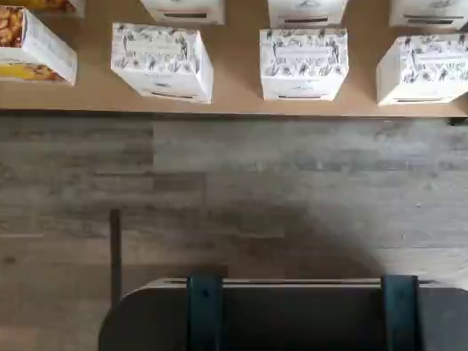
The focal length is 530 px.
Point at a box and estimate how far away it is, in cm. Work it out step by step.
Pixel: (304, 63)
Edges: (261, 64), (347, 64)
Size in pixels = 347 - 261 = 86 px
Physical size: about 12.2 cm
Depth = focal length * physical size / size in pixels = 530 * 12.2 / 86 = 75.2 cm
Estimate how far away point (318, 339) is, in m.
0.662
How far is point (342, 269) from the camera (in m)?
1.000
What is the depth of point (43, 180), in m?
1.020
